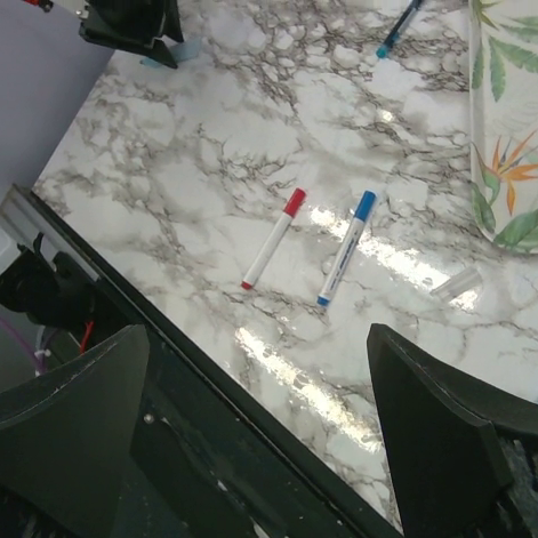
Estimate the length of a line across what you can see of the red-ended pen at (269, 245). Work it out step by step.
True size ≈ 12.3 cm
Edges: (244, 288), (302, 189)
Apparent size = √((302 − 244)² + (288 − 189)²) = 115 px
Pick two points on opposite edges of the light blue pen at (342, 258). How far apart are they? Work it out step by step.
True size ≈ 12.2 cm
Edges: (322, 305), (372, 192)
Apparent size = √((372 − 322)² + (305 − 192)²) = 124 px
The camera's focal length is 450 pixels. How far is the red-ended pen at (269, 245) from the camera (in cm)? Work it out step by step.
Depth = focal length × true size / apparent size = 450 × 12.3 / 115 = 48.1 cm
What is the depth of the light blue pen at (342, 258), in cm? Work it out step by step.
Depth = focal length × true size / apparent size = 450 × 12.2 / 124 = 44.3 cm
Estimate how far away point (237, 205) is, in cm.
52.7
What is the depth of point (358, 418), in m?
0.41
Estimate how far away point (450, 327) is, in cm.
39.3
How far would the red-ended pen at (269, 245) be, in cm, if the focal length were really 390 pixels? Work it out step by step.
Depth = focal length × true size / apparent size = 390 × 12.3 / 115 = 41.7 cm
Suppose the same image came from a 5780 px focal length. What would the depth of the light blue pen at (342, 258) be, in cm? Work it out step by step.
Depth = focal length × true size / apparent size = 5780 × 12.2 / 124 = 568.7 cm
